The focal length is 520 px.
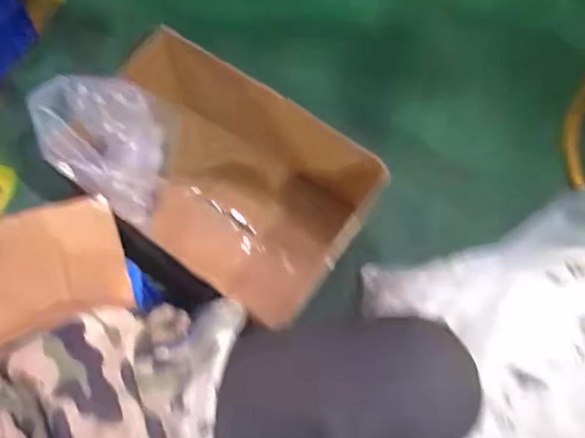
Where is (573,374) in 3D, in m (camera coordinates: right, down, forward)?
(0.330, 0.184, 0.620)

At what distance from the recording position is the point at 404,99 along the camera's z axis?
4.319 feet

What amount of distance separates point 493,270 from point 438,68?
79.2 centimetres

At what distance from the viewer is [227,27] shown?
1.21 metres

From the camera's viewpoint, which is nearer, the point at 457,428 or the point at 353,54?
the point at 457,428

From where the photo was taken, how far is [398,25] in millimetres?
1198

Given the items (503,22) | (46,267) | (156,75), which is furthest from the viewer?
(503,22)

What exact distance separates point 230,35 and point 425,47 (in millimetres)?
459

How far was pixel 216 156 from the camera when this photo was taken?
3.192 ft

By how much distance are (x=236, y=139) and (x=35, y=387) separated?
2.110 ft

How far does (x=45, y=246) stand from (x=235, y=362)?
300 mm

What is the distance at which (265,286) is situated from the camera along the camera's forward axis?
3.027 ft

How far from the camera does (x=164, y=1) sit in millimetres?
1155

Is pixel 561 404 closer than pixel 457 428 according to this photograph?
No

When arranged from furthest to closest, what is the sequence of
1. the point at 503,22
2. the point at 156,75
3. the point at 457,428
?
the point at 503,22 → the point at 156,75 → the point at 457,428

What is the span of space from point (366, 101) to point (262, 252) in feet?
1.86

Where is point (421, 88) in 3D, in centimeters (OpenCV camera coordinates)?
(31.7, -32.1, 130.2)

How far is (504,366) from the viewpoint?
587 millimetres

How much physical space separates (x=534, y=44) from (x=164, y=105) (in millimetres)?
817

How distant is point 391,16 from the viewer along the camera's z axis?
1184 mm

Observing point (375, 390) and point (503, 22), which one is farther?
point (503, 22)

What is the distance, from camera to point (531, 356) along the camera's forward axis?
0.63 m

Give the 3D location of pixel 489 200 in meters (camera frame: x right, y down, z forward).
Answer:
(0.516, -0.048, 1.386)
